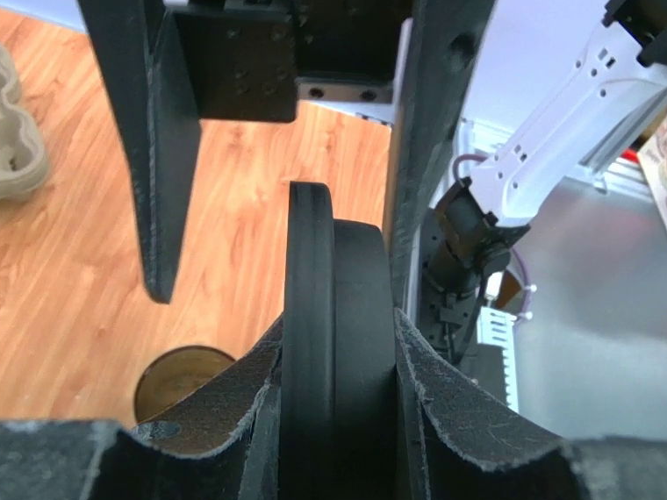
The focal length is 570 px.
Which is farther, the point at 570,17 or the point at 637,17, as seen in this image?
the point at 570,17

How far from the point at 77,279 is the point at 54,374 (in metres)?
0.099

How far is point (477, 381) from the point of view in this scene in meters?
0.609

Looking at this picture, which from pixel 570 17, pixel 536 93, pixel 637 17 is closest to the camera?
pixel 637 17

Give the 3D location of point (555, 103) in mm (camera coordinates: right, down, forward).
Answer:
(187, -124, 475)

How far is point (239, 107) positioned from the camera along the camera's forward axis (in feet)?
0.697

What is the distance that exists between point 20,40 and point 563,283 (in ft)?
2.504

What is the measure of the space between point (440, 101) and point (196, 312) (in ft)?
1.510

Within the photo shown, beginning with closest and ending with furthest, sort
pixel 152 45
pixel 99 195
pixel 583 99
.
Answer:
pixel 152 45 < pixel 583 99 < pixel 99 195

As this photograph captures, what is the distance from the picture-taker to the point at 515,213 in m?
0.537

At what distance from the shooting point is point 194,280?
596mm

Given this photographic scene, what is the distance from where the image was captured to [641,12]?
0.411 metres

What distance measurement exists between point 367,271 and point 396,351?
0.060 feet

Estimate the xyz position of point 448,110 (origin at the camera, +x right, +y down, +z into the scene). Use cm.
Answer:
(3.3, -4.0, 16.1)

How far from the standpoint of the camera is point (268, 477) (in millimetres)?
81

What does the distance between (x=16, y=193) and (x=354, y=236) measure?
0.578m

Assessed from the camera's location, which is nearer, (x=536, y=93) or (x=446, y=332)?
(x=446, y=332)

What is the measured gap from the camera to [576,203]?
32.81 inches

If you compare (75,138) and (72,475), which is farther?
(75,138)

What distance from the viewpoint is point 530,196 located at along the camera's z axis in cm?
52.7

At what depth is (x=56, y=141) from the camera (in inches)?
25.65

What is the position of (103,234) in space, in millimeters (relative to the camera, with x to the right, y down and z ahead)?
(-239, -16, 598)

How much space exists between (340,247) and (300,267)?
1.7cm
